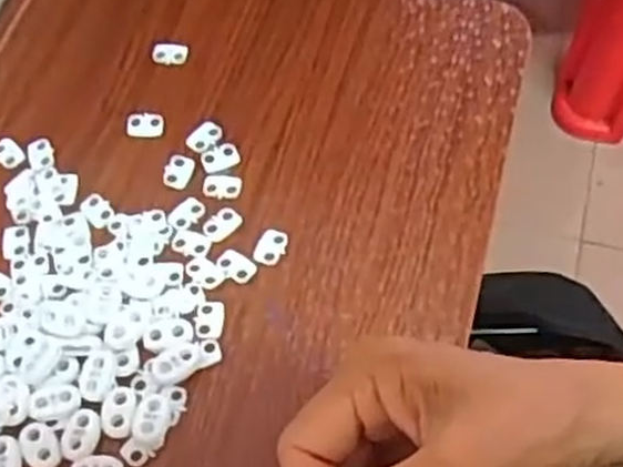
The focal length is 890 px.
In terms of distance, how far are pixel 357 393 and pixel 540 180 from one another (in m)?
0.806

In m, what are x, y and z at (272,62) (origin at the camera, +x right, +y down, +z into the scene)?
(-0.021, -0.093, 0.489)

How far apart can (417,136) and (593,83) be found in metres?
0.689

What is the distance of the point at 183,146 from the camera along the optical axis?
46.0cm

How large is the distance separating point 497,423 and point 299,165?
8.21 inches

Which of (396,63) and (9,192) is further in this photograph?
(396,63)

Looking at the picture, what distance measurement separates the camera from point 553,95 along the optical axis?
1.113 meters

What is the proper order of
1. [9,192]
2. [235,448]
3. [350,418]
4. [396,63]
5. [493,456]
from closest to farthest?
[493,456] < [350,418] < [235,448] < [9,192] < [396,63]

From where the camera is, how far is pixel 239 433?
0.378 m

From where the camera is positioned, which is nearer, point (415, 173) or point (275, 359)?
point (275, 359)

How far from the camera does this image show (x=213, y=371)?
15.52 inches

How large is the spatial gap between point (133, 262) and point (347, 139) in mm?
127

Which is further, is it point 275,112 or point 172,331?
point 275,112

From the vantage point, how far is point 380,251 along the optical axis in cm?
42.6

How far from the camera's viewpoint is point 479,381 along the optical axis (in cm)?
29.1

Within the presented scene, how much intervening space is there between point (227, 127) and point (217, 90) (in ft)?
0.088

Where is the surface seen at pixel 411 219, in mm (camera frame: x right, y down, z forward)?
(49, -7, 435)

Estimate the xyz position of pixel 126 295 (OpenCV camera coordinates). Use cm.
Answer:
(-8.5, 2.9, 41.0)

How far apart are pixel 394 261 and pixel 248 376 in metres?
0.090

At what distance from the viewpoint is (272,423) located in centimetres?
38.1

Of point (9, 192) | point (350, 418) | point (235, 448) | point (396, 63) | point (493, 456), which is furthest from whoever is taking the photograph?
point (396, 63)

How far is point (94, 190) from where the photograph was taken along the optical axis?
0.449 m

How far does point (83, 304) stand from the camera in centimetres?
40.6
